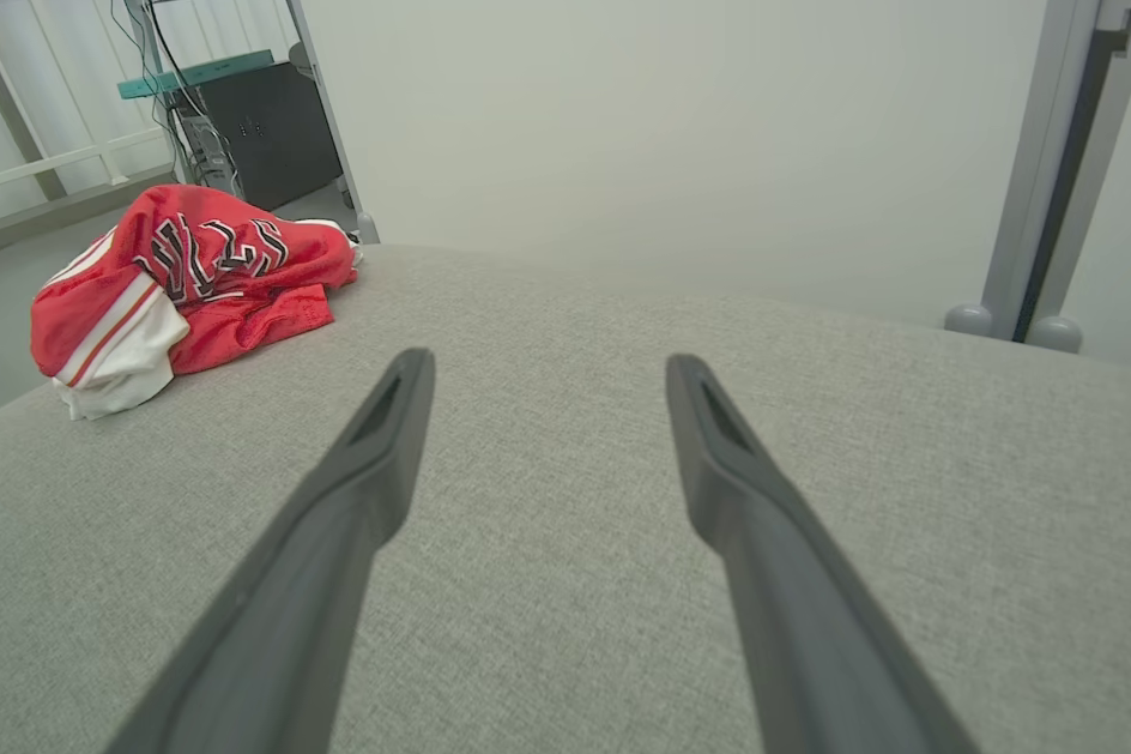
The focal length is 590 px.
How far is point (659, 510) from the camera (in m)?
0.230
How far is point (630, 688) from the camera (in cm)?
17.4
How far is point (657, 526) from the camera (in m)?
0.223
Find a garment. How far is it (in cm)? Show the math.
Position in the image: (200, 284)
Edges: (148, 191), (221, 362)
Size in pixels = √((221 - 148)² + (362 - 191)²) = 186 px
Physical size ≈ 12.2 cm
Distance = focal length · physical size / size in pixels = 590 · 12.2 / 186 = 38.7 cm
